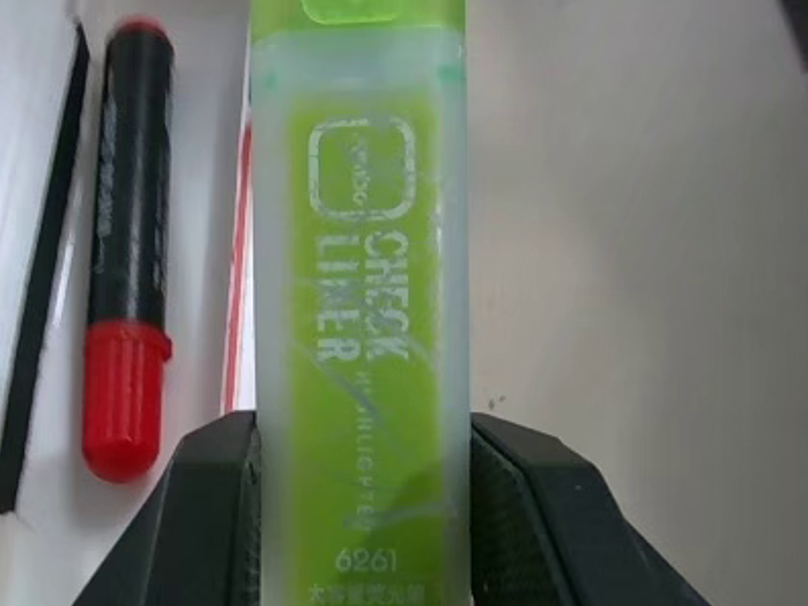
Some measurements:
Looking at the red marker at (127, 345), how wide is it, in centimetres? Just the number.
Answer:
1.6
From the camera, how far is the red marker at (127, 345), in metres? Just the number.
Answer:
0.173
